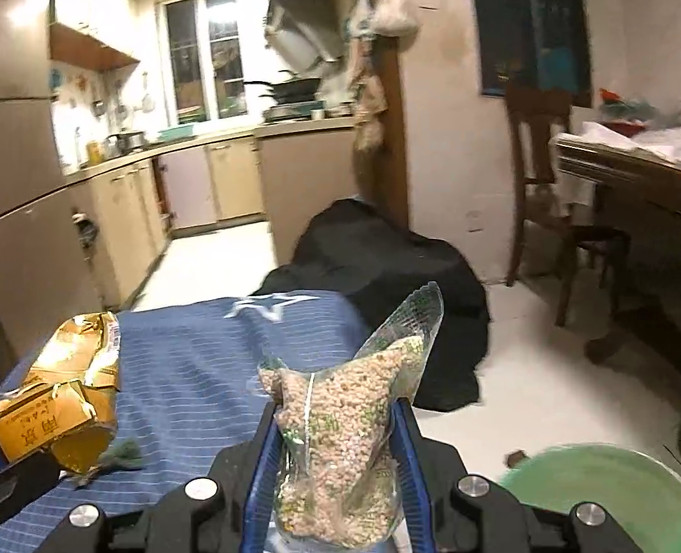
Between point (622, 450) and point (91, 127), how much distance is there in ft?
11.638

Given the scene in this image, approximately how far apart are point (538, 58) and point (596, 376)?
1.453 m

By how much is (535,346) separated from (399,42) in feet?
4.080

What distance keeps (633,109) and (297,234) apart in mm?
1737

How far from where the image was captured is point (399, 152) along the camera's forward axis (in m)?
1.508

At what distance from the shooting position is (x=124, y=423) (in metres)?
0.378

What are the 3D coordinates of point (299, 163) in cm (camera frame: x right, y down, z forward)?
(-17.8, -50.7, 170.9)

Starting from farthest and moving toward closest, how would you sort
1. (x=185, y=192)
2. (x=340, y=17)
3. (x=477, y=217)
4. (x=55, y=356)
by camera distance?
(x=185, y=192) → (x=340, y=17) → (x=477, y=217) → (x=55, y=356)

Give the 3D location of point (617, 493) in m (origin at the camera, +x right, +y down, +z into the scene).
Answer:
(0.302, 0.223, 0.299)

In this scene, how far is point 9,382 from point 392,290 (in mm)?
1056

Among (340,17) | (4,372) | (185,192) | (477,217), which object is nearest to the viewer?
(4,372)

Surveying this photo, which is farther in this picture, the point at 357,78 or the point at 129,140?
the point at 129,140

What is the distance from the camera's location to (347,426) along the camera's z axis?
9.9 centimetres

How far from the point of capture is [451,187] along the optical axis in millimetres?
1588

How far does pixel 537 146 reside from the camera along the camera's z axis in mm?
1543

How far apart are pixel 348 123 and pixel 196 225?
1.973 metres

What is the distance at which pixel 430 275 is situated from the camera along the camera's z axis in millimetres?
1291

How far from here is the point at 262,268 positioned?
2279 millimetres

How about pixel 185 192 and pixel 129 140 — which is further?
pixel 185 192

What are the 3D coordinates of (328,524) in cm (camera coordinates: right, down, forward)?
(-0.3, 6.4, 8.8)

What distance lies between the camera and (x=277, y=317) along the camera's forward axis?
1.854 feet

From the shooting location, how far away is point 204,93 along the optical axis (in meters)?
3.255

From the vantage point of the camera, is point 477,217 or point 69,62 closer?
point 477,217
